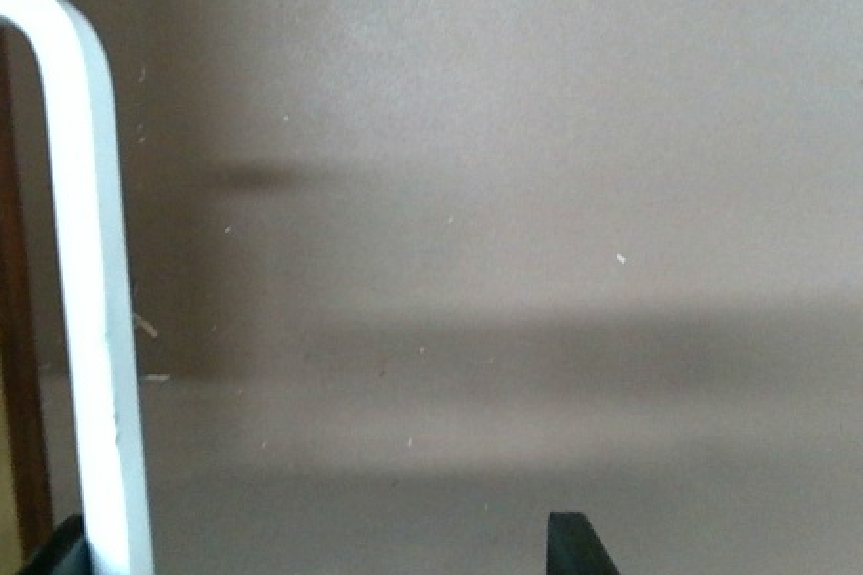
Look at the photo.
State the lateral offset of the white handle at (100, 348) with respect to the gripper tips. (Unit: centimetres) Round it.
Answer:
Roughly 4 cm to the left for the white handle at (100, 348).
